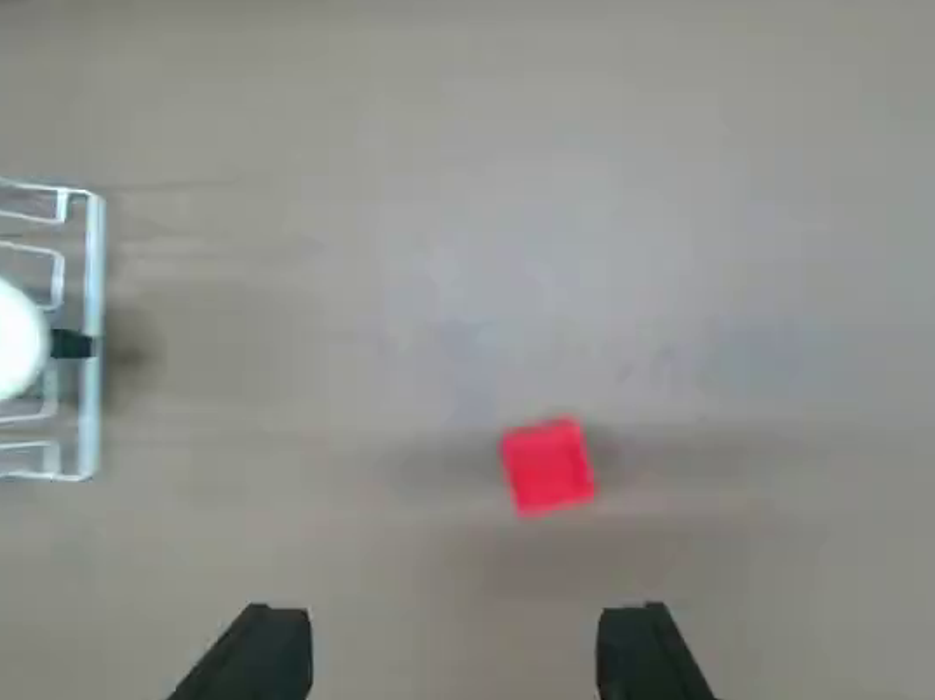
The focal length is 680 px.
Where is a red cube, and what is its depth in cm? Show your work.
Location: (549, 467)
Endpoints: (509, 476), (586, 456)
Span in the image = √((586 − 509)² + (476 − 456)²) = 80 px
Physical span ≈ 4.9 cm
Distance from the camera = focal length × physical span / span in the image = 680 × 4.9 / 80 = 41.7 cm
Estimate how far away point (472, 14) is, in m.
0.49
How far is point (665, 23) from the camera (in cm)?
48.4
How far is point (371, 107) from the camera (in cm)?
50.4
